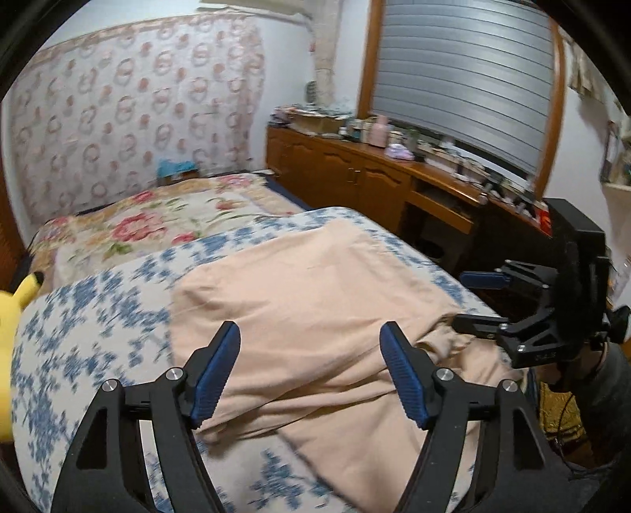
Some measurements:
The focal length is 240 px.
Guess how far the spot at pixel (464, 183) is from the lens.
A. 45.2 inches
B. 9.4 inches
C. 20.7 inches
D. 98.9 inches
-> A
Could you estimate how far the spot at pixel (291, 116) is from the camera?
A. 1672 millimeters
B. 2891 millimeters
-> A
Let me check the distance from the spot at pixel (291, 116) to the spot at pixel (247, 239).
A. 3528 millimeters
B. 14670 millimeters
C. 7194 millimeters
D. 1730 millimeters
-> D
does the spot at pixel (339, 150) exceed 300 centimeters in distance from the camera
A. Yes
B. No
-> B
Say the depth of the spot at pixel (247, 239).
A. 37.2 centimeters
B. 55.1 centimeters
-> A
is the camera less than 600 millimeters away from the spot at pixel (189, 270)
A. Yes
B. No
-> A
